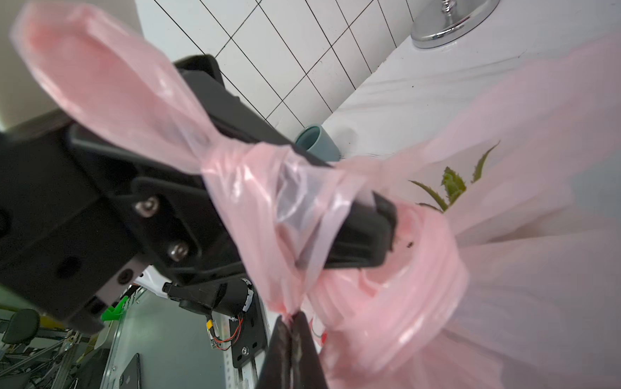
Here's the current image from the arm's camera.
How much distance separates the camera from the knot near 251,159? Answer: That's 2.3 inches.
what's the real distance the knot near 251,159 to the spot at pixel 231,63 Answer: 20.8 inches
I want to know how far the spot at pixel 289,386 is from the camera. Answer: Roughly 2.5 inches.
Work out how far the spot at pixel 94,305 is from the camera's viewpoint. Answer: It's about 3.0 inches away.
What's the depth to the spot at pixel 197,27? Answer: About 17.3 inches from the camera.
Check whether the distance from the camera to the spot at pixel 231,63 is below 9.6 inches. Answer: Nope
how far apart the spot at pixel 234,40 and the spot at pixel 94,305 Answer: I'd say 20.8 inches.
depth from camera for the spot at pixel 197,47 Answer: 17.9 inches.
